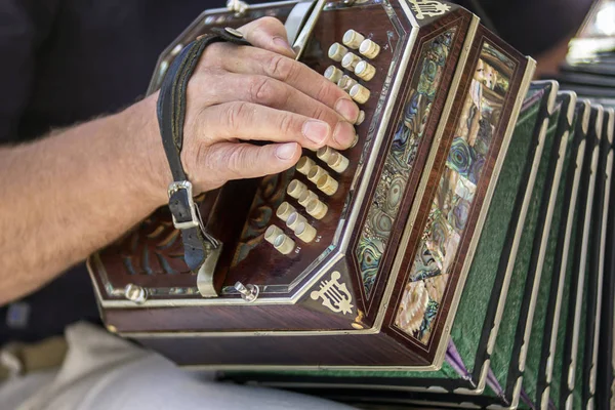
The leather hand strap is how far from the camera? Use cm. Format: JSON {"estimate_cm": 61.4}
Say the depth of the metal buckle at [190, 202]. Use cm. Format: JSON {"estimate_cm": 61.4}
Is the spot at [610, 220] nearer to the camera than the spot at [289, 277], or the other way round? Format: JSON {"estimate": "spot at [289, 277]"}
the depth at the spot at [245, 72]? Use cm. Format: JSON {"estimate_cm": 61.7}
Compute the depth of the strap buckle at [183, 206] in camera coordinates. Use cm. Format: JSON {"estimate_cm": 61.7}
